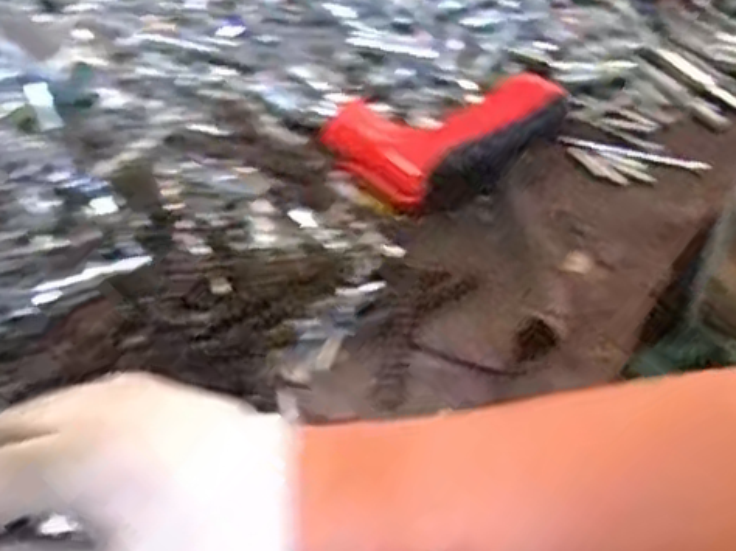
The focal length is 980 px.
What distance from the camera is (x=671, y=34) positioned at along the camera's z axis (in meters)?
0.648

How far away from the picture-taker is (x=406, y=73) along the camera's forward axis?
60.5 centimetres

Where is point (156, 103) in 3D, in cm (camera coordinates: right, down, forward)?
(-11.6, -9.5, 54.0)

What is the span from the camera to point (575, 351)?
482 millimetres

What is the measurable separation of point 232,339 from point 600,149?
25.8 cm

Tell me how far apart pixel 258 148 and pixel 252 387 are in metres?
0.136

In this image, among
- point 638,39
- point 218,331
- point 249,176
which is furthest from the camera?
point 638,39

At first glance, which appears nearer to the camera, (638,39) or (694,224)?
(694,224)

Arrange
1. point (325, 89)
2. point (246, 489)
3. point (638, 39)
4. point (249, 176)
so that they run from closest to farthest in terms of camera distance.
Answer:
point (246, 489) < point (249, 176) < point (325, 89) < point (638, 39)

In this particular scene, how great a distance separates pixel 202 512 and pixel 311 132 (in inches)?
11.31

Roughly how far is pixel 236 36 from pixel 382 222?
0.539 ft

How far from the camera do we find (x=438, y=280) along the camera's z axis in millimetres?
502

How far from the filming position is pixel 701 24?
2.141 feet

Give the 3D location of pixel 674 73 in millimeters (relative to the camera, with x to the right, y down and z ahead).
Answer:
(200, -131, 626)

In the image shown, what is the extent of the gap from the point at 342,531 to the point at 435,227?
246mm

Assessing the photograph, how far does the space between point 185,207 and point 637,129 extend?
0.925 ft

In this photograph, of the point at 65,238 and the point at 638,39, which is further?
the point at 638,39

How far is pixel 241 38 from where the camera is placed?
59.9 centimetres

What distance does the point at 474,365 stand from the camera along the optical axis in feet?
1.554

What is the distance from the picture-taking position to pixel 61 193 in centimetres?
49.5

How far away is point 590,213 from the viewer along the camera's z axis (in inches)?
21.54

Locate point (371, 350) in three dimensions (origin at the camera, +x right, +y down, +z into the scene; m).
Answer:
(0.002, 0.036, 0.484)

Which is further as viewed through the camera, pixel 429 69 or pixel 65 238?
pixel 429 69
